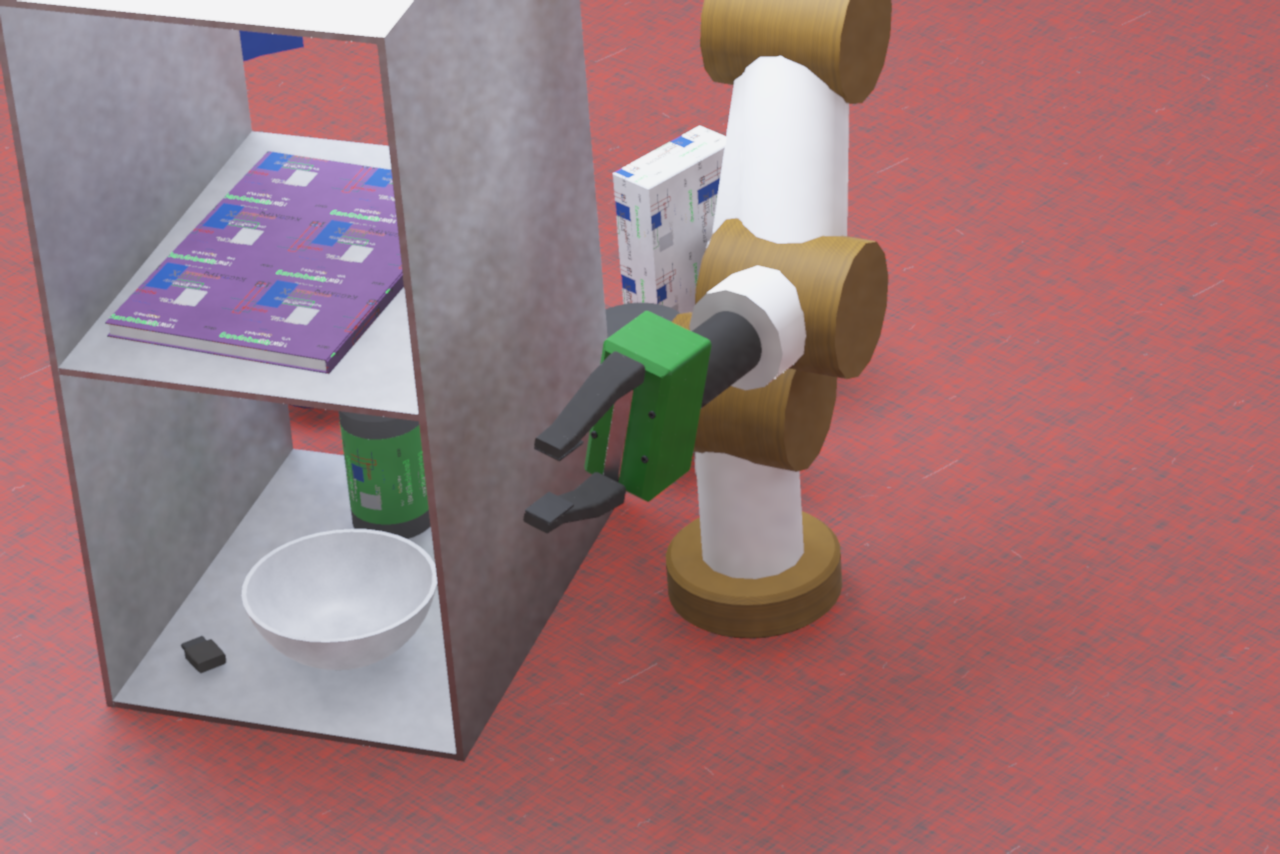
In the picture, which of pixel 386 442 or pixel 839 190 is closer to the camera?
pixel 839 190

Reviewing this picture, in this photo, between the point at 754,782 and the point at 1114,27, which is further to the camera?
the point at 1114,27

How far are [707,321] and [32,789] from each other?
54.7 centimetres

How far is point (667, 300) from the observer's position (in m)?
3.184

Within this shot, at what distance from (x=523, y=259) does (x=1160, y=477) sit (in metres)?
0.527

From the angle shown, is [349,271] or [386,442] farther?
[386,442]

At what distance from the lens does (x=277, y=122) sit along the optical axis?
3.611 meters

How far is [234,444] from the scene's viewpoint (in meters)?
3.068

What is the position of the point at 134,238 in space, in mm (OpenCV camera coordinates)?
(-336, -125, 2866)

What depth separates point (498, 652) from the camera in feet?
9.473

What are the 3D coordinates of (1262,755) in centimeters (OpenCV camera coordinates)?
(40.4, 21.3, 279.8)

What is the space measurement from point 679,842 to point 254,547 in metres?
0.465

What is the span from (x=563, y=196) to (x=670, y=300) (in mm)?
302

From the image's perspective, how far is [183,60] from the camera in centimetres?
290.6

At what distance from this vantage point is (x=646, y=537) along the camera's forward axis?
305.6 cm

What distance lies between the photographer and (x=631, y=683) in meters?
2.910

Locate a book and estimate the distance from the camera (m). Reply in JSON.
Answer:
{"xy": [277, 268], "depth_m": 2.846}

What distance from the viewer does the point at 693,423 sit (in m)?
2.721
